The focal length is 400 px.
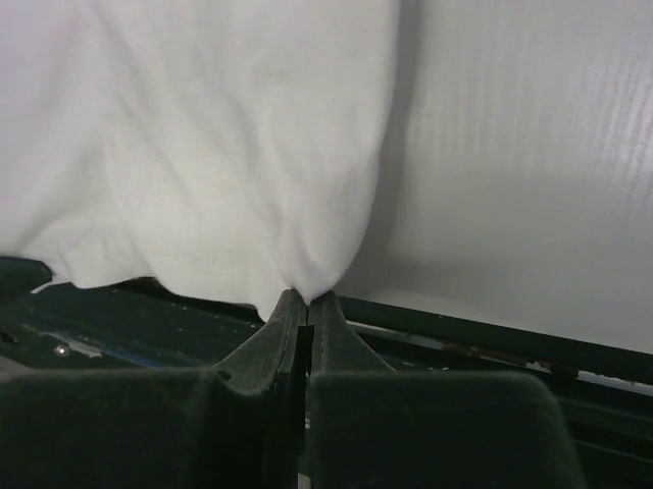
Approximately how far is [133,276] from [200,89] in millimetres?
107

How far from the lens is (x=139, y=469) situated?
2.9 centimetres

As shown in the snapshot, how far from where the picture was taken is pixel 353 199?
0.127 metres

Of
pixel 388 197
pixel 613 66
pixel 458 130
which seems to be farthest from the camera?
pixel 388 197

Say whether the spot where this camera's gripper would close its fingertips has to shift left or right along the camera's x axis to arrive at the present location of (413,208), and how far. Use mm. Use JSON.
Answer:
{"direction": "right", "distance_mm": 35}

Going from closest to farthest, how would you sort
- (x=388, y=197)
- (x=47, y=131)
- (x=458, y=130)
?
(x=458, y=130) → (x=388, y=197) → (x=47, y=131)

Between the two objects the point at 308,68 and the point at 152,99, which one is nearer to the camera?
the point at 308,68

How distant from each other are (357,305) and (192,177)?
0.281ft

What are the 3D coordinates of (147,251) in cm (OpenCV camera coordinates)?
(-8.1, 0.2, 17.7)

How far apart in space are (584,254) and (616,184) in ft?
0.076

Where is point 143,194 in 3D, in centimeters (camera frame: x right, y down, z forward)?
(-7.9, -2.2, 16.8)

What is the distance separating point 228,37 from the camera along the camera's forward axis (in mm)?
126

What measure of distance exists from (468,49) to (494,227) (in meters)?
0.054

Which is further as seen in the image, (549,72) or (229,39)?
(229,39)

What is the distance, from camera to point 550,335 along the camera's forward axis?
0.142 m

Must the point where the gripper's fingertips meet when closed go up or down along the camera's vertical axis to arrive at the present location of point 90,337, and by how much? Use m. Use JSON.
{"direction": "down", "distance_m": 0.046}

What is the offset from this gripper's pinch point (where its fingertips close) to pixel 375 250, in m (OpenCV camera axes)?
(0.024, -0.018, 0.003)

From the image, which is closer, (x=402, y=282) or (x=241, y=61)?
(x=241, y=61)

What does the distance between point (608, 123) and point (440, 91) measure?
4.4 cm

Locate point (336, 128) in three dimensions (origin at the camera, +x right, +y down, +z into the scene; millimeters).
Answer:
(2, -36, 123)

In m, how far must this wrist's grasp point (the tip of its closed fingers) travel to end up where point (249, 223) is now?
0.038

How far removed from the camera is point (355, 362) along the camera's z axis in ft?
0.260

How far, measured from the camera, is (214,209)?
0.159m

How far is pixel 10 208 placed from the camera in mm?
180

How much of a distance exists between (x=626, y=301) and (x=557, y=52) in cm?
7.9

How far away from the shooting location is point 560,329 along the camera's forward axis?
0.138m

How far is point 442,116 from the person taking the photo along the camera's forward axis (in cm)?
11.9
